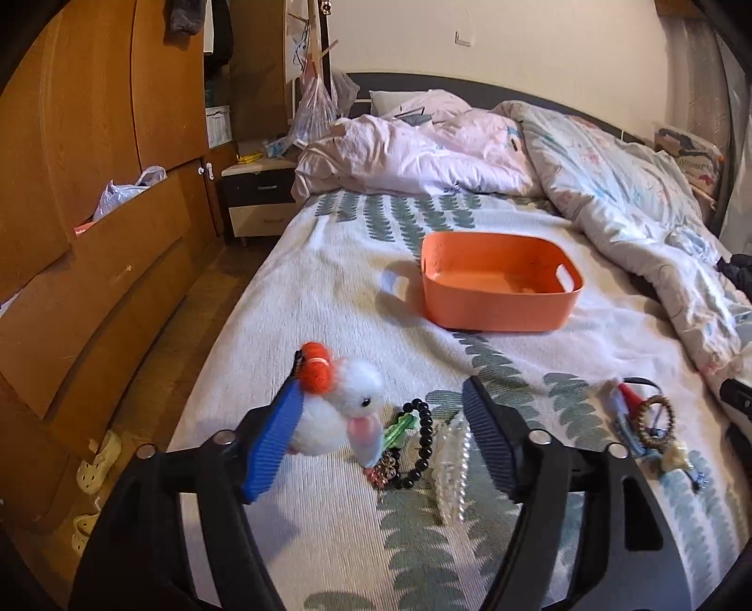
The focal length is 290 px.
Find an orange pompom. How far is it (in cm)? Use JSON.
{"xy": [314, 376], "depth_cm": 12.0}
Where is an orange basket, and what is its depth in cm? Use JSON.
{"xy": [481, 281], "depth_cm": 41.0}
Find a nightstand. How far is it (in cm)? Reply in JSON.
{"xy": [257, 189], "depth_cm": 120.7}
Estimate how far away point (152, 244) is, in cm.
65.9
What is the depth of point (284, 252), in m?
0.51
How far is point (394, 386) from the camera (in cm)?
26.3
